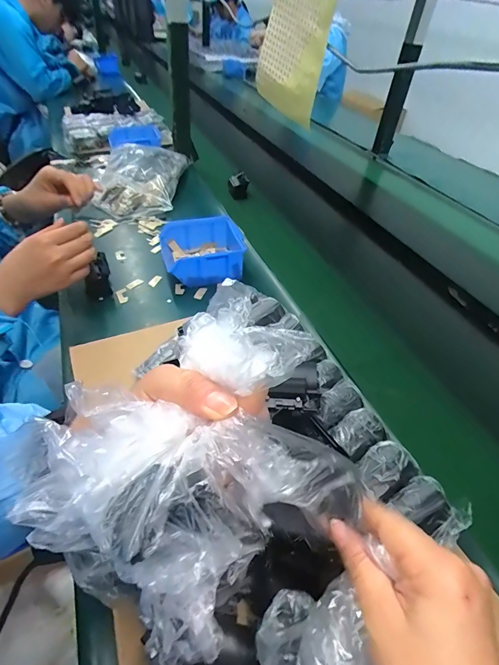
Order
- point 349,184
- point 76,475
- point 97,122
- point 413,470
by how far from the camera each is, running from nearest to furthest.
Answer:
point 76,475 → point 413,470 → point 97,122 → point 349,184

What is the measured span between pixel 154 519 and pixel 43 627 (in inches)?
35.61

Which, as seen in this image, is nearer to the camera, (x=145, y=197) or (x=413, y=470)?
(x=413, y=470)

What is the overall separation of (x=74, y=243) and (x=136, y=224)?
28.8 cm

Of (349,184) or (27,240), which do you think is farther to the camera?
(349,184)

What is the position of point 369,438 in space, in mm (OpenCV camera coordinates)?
(125, 111, 377)

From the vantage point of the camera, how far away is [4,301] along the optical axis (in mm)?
493

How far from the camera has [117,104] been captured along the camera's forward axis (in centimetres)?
120.6

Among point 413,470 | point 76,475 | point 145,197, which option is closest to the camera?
point 76,475

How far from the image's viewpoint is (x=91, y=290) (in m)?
0.591

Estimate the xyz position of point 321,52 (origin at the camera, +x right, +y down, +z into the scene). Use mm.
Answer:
(83, -321, 415)

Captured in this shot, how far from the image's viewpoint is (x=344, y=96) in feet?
7.287

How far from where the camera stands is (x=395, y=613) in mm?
172

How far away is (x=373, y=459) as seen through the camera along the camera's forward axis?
1.198ft

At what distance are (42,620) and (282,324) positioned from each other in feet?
2.791

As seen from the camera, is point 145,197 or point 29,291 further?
point 145,197

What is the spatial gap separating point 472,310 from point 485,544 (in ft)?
1.208

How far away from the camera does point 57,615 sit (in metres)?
0.791

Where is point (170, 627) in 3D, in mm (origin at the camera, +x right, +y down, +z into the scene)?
(-35, 130, 159)

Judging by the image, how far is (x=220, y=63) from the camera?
2049mm

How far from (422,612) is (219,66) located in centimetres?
251.0

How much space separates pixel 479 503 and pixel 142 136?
1.102 meters

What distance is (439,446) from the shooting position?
1.896 feet
